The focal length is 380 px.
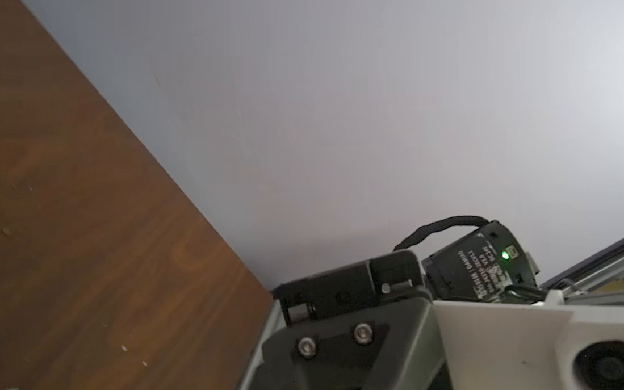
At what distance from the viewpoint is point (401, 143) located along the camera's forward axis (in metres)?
0.591

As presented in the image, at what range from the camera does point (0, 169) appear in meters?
0.400

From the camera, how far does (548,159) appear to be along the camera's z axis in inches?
22.14

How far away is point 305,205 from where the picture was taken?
63.7cm

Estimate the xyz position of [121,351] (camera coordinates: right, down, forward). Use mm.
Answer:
(-181, 142, 365)

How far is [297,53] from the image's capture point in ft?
1.927

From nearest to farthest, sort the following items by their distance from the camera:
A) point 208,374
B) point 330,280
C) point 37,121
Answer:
point 330,280
point 208,374
point 37,121

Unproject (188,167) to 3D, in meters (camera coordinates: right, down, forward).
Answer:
(-0.190, -0.032, 0.649)

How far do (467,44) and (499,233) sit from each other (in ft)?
1.341

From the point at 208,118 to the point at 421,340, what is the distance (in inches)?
22.29

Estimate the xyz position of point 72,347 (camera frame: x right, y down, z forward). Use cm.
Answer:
(-20.4, 12.4, 33.3)

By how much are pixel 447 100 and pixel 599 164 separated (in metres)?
0.248

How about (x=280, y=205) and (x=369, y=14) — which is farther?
(x=280, y=205)

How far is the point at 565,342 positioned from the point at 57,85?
61.6cm

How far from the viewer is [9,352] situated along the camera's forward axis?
0.295m

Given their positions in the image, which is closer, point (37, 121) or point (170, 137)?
point (37, 121)

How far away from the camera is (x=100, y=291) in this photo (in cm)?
39.2

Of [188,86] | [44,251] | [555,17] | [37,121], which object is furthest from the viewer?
[188,86]

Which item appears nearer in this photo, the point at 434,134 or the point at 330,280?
the point at 330,280

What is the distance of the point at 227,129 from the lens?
62.6cm

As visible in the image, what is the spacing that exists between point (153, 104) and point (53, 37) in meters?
0.145

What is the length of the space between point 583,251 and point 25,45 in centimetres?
82.9

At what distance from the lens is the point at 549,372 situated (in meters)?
0.117
